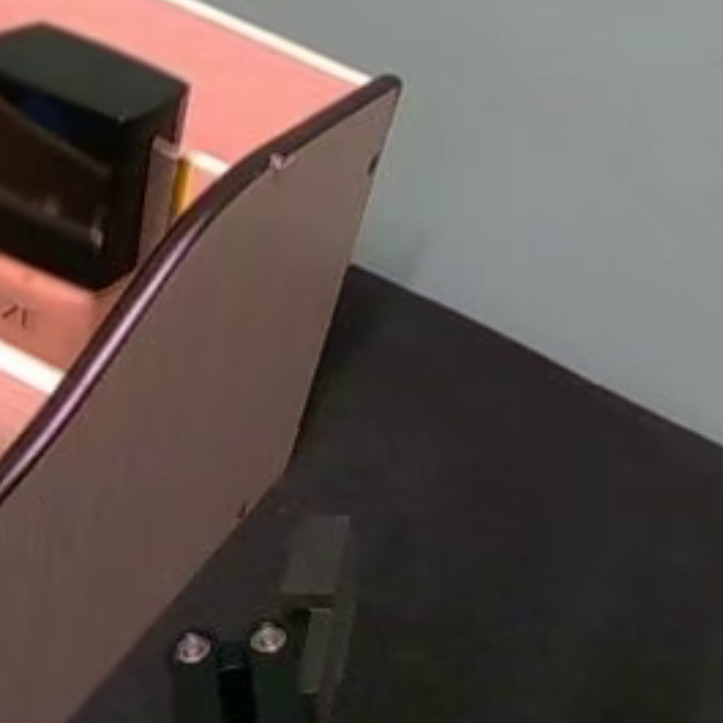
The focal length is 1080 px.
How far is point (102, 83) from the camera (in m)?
0.209
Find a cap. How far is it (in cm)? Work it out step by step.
Pixel: (64, 121)
Opposite edges: (41, 268), (81, 40)
Size in the image = √((81 - 41)² + (268 - 40)²) = 231 px
True size ≈ 4.7 cm
Distance = focal length · true size / size in the image = 1080 · 4.7 / 231 = 22.0 cm
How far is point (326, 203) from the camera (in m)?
0.263
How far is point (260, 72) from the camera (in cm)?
28.5
